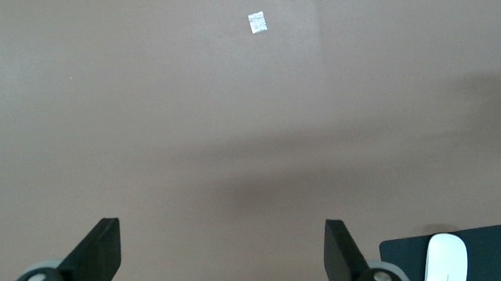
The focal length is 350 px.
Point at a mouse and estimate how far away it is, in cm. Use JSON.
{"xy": [447, 255], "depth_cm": 52.4}
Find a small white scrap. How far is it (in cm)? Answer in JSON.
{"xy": [256, 19], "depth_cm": 53.8}
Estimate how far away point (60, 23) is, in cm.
56.8
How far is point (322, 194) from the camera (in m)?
0.55
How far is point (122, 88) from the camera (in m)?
0.57
